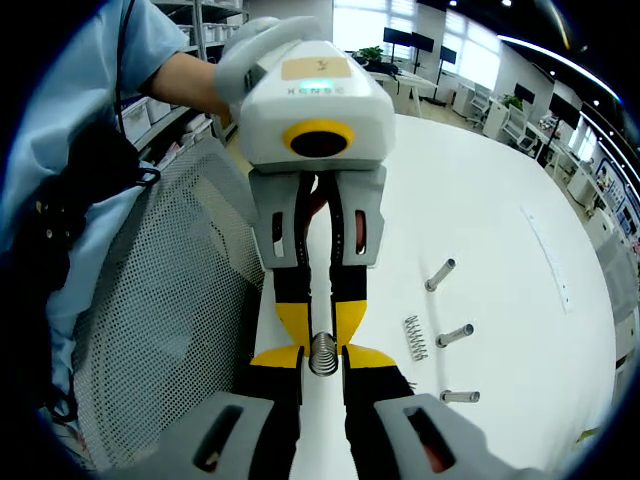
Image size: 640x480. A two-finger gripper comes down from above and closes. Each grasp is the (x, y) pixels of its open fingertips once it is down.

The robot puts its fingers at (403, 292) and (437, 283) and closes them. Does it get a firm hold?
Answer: No

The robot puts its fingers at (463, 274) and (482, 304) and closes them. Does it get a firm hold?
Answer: No

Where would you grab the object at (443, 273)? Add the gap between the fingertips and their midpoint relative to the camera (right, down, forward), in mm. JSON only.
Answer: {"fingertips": [[436, 264], [444, 288]], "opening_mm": 33, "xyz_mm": [141, 35, 226]}

